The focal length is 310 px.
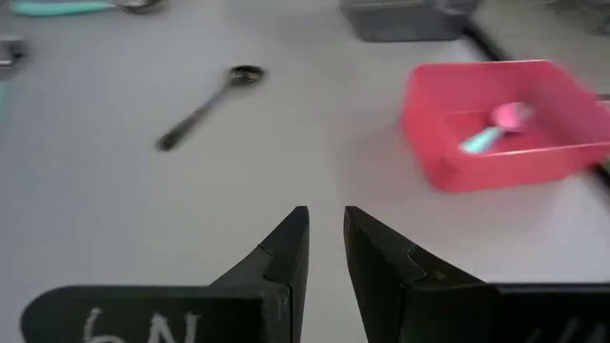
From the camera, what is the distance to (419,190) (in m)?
0.303

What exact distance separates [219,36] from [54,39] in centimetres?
21.2

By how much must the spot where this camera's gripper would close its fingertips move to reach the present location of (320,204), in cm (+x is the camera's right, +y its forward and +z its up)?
(0.5, 17.5, -1.5)

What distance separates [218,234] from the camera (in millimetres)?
257

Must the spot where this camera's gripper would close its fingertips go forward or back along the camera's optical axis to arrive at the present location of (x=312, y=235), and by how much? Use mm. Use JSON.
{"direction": "forward", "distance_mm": 155}

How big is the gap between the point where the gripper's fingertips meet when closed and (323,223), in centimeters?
16.6

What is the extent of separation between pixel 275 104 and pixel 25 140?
0.252 metres

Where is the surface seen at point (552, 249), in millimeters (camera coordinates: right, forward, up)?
(224, 276, -73)

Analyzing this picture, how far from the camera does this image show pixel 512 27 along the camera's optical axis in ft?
7.743

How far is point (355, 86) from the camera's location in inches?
15.56

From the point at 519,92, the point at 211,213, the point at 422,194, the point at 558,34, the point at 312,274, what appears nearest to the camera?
the point at 312,274

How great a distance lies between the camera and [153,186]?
0.919 feet

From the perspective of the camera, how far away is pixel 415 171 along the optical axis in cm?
31.8

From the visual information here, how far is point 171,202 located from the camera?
0.272 m

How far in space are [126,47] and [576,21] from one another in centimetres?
340.7

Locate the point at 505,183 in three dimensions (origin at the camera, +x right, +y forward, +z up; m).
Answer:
(0.200, 0.304, -0.015)

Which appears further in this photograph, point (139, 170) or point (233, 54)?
point (233, 54)

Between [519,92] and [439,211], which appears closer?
[439,211]

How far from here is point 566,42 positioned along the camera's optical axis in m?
2.279

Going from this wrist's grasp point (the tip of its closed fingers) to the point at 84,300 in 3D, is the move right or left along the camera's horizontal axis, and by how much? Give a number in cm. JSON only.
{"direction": "left", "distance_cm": 3.4}

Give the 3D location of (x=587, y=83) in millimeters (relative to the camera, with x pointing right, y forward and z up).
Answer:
(1826, 1965, 542)

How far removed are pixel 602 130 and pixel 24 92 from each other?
0.605 metres

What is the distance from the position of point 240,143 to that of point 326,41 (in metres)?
0.232

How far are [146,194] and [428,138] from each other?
0.265 m

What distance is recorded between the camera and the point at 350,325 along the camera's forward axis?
0.224m

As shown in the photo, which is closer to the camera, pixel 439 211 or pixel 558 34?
pixel 439 211

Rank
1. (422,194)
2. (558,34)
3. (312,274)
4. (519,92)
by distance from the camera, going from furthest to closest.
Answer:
1. (558,34)
2. (519,92)
3. (422,194)
4. (312,274)
